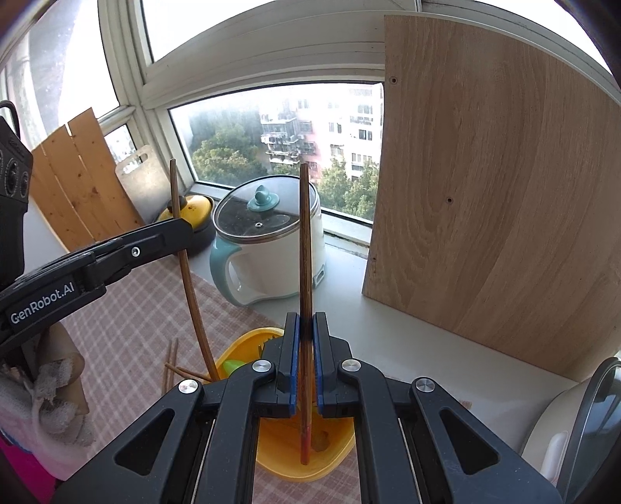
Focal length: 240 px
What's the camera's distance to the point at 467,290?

The depth is 10.6 inches.

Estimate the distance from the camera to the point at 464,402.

Somewhere near 9.3 inches.

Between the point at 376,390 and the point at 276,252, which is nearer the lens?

The point at 376,390, I think.

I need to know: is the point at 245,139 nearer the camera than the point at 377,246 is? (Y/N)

N

